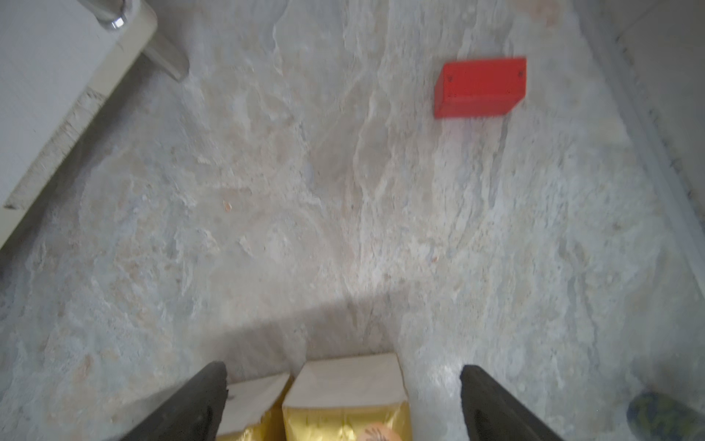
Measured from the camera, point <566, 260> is 201mm away.
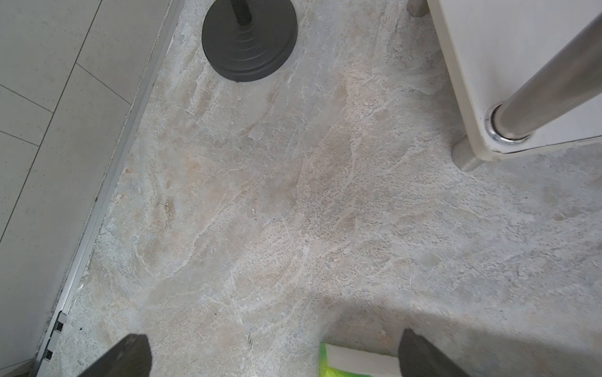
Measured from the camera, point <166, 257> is 271mm away.
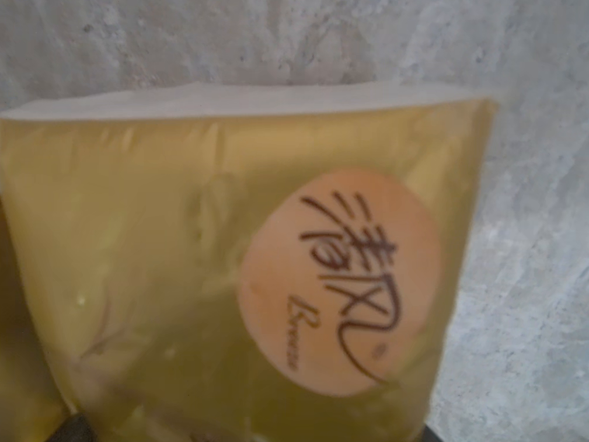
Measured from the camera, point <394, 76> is 124mm away.
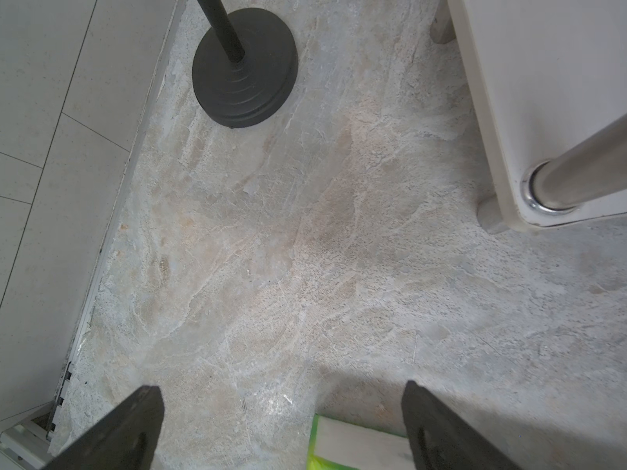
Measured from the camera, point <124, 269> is 263mm away.
